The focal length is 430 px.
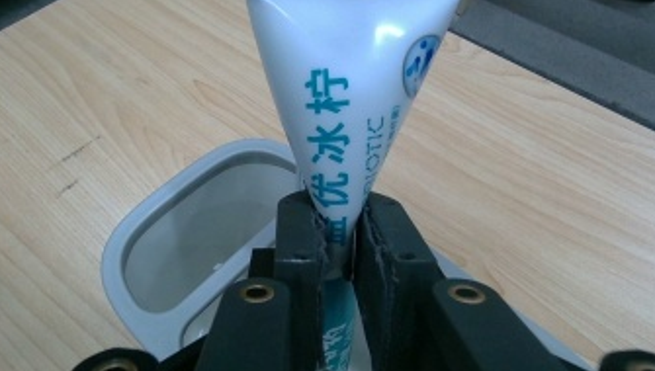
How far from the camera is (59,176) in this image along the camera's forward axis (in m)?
0.257

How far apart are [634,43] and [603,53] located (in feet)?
0.400

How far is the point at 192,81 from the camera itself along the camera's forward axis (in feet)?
1.029

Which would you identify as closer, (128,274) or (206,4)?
(128,274)

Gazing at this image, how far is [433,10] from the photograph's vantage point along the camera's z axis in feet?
0.228

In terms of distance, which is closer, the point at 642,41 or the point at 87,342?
the point at 87,342

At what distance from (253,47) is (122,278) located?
0.853 feet

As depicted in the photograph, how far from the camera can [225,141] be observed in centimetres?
28.6

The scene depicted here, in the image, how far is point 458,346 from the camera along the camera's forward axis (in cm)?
6.2

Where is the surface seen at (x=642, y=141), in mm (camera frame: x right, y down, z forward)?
(227, -31, 323)

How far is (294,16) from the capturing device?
0.226 ft

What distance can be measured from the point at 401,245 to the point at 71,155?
0.859 feet

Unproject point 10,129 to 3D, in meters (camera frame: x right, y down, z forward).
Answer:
(-0.216, -0.038, 0.273)

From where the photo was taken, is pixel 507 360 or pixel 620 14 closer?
pixel 507 360

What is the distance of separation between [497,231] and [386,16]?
0.230 m

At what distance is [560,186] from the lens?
0.294 m

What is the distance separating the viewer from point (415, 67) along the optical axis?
7.4 cm

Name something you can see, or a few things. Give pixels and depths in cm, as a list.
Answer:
- pale grey cup (178, 248): 15.1 cm
- white toothpaste tube (345, 90): 7.4 cm
